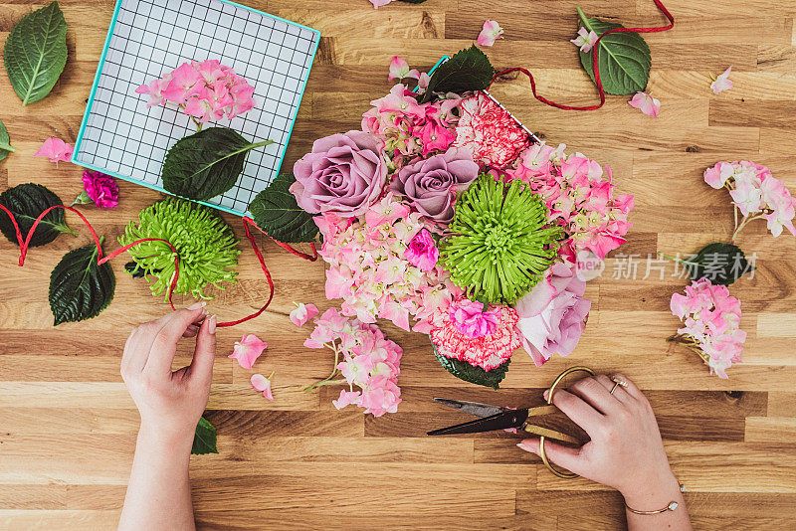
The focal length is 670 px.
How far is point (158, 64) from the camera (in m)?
0.697
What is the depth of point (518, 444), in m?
0.771
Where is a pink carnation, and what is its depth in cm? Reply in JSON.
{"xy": [481, 345], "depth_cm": 58.5}
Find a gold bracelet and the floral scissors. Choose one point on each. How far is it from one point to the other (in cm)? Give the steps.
Gold bracelet: pixel (658, 511), depth ≈ 75.6 cm
Floral scissors: pixel (513, 421), depth ≈ 73.9 cm
Offset in the image plane ≈ 19.6 cm
Depth offset = 75.6 - 73.9 = 1.7 cm
Distance = √(offset in the image plane² + depth offset²) = √(19.6² + 1.7²) = 19.7 cm
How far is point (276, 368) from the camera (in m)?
0.758
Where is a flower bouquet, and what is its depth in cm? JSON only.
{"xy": [453, 223], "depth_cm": 53.1}
